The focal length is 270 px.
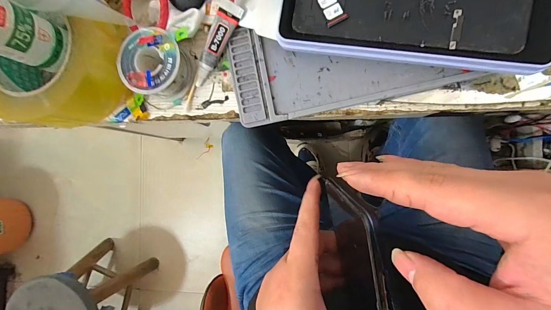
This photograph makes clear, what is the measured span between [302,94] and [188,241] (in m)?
0.974

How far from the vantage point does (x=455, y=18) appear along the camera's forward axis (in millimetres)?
189

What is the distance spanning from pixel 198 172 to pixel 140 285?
48.2 cm

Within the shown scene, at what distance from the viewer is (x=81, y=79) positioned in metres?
0.225

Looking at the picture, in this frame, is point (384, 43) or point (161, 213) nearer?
point (384, 43)

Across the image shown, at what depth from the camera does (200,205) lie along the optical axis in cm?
106.3

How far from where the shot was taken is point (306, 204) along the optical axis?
23.2 centimetres

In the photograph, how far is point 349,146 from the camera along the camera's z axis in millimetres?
956

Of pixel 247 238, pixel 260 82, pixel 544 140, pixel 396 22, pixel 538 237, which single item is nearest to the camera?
pixel 538 237

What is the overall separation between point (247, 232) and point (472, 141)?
40.4cm

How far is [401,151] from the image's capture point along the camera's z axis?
1.717 feet

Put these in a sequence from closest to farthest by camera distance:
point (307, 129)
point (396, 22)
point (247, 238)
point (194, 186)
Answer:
point (396, 22) → point (247, 238) → point (307, 129) → point (194, 186)

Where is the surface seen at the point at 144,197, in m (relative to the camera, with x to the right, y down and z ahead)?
(-0.521, 0.170, 1.084)

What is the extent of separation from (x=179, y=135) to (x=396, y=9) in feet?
3.058

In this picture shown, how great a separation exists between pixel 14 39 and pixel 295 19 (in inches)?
8.19

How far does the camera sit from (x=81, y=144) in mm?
1049

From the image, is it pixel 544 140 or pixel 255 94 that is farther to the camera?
pixel 544 140

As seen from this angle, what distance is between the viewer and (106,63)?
239mm

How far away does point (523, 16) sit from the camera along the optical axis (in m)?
0.181

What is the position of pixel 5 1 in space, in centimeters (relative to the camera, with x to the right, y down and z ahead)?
(-19.5, -11.1, 19.7)

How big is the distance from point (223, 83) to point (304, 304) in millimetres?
188

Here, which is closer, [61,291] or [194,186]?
[61,291]

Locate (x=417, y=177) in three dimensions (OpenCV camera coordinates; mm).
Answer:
(72, 11, 137)
